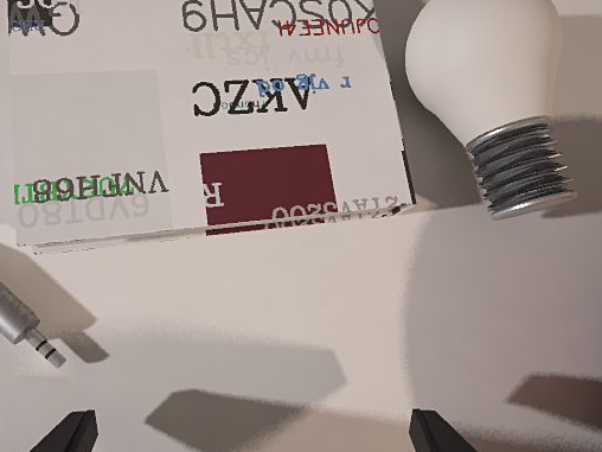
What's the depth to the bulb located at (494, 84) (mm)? The camera sees the bulb located at (494, 84) at a depth of 144 mm.
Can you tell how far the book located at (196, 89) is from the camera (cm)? The distance from the camera to the book located at (196, 89) is 14.6 cm.
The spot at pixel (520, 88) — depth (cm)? The camera sees the spot at pixel (520, 88) at a depth of 14.4 cm.
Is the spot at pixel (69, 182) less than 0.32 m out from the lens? Yes.
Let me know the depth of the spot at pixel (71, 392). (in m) The spot at pixel (71, 392) appears at a camera distance of 0.134 m.
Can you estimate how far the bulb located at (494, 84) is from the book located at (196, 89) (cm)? As the crow flies, the book located at (196, 89) to the bulb located at (494, 84) is 9.0 cm.
